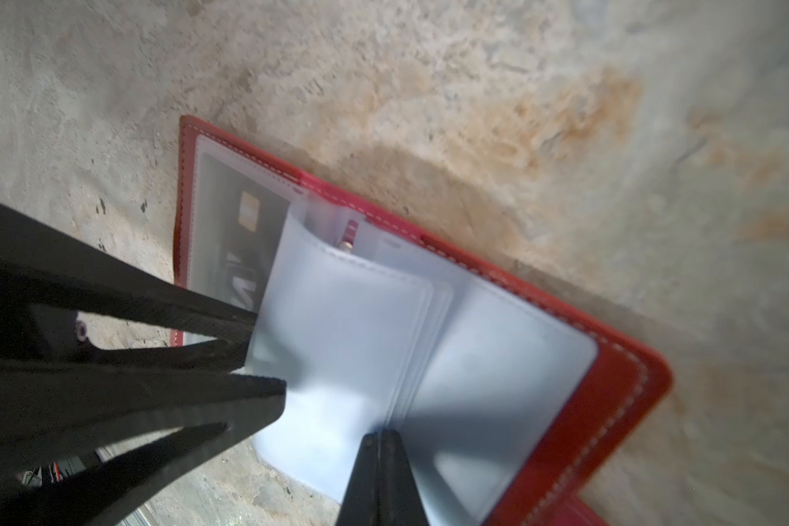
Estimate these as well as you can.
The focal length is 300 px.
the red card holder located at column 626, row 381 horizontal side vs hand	right
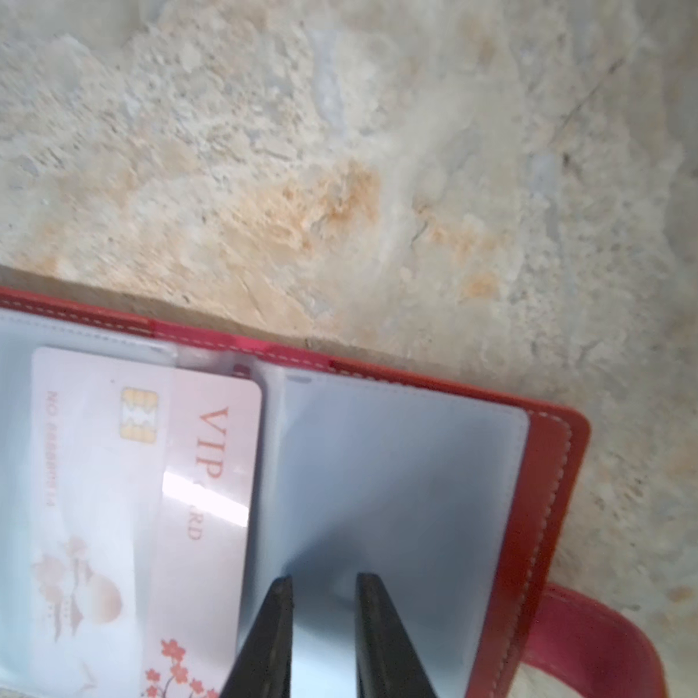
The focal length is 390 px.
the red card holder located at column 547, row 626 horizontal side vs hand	right
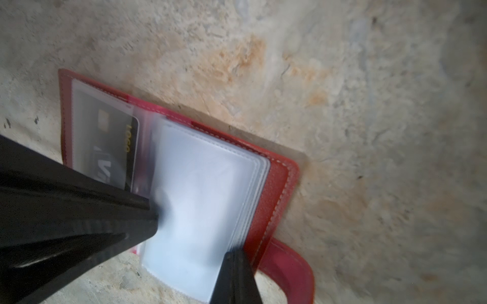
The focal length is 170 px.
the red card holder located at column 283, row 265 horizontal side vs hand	right
